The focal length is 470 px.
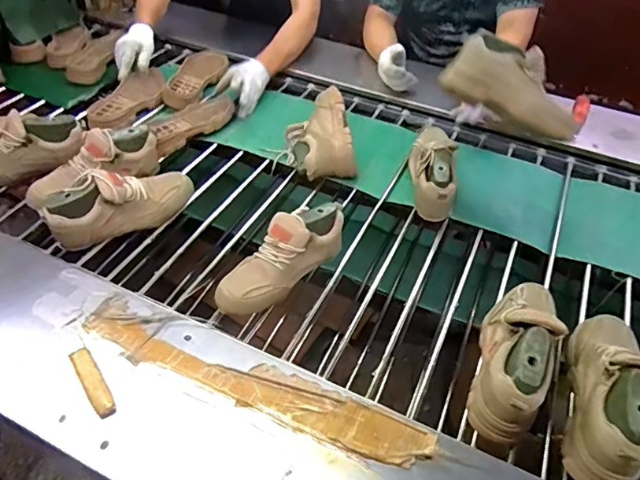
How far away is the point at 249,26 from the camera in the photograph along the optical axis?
1.660 metres

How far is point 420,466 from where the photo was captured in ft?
2.002

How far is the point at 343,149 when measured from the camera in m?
1.052

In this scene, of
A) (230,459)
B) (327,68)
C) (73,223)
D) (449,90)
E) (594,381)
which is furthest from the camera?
(327,68)

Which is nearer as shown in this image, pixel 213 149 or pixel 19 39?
pixel 213 149

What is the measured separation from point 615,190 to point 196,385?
42.10 inches

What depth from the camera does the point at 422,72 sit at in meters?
1.529

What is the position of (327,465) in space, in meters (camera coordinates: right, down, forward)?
(0.009, 0.289, 0.609)

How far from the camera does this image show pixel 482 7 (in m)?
1.448

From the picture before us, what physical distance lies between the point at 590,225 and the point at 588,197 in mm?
116

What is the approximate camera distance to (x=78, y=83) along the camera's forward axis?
56.14 inches

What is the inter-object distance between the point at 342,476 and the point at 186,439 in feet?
0.691

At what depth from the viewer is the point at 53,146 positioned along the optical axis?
106.4cm

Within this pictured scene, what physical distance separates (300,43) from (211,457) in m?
1.231

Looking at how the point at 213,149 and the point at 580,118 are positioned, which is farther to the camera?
the point at 580,118

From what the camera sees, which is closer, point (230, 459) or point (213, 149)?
point (230, 459)

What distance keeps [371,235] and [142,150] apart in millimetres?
652

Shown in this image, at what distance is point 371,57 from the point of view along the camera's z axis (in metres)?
1.590

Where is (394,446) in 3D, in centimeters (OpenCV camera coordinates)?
(9.8, 27.1, 62.3)

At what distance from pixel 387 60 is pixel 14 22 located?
3.950 feet

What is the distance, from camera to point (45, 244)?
34.93 inches

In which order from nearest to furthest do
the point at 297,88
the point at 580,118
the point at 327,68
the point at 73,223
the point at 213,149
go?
1. the point at 73,223
2. the point at 213,149
3. the point at 580,118
4. the point at 297,88
5. the point at 327,68

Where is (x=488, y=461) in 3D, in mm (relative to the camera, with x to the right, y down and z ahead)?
(215, 283, 606)
